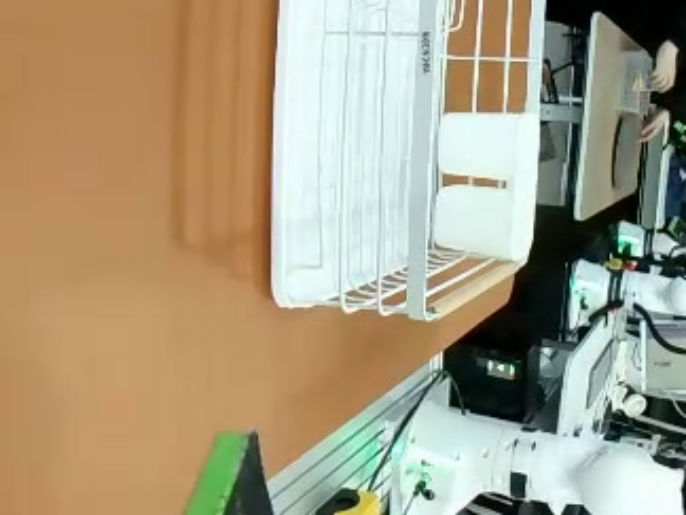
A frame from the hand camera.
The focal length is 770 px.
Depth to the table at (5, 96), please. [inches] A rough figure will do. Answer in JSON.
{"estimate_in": 15}
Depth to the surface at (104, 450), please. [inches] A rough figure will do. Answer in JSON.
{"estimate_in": 19}
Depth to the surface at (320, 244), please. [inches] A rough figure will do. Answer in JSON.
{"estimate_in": 28}
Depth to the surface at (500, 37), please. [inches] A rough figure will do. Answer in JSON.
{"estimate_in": 42}
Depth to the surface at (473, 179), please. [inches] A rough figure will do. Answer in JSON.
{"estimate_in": 32}
